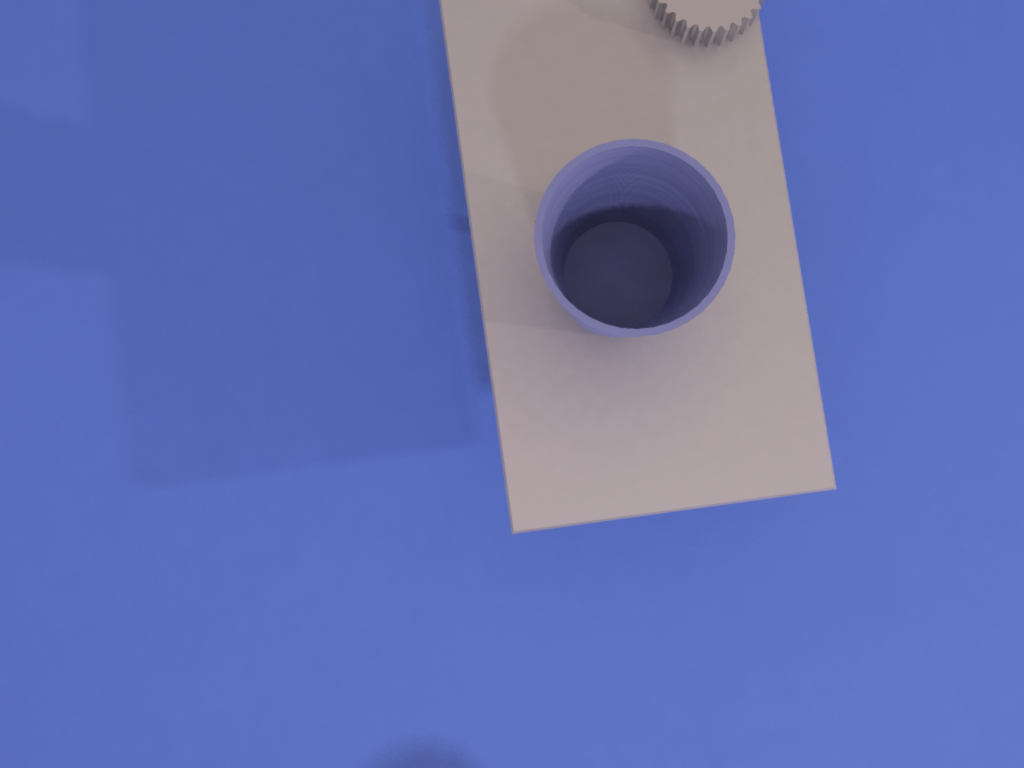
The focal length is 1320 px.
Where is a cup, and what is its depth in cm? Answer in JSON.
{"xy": [634, 238], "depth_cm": 58.9}
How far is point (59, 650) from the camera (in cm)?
66.0
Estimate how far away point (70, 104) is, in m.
0.690
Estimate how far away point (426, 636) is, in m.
0.661
